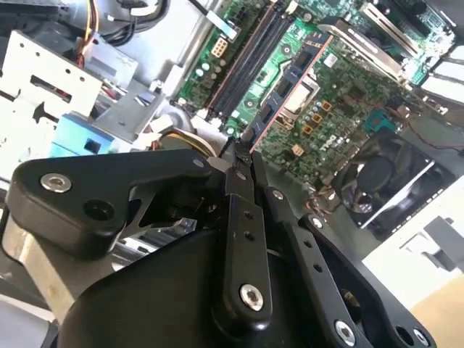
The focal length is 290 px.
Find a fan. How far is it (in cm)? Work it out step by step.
Pixel: (390, 177)
Edge pixels: (349, 212), (421, 151)
Apparent span = sqrt((421 - 349)^2 + (212 - 151)^2) = 94 px
True span ≈ 9.1 cm
Distance from the camera = focal length * true span / apparent span = 290 * 9.1 / 94 = 28.1 cm
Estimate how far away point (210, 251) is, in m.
0.080
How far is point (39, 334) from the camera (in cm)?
36.9
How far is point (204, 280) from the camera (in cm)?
7.0
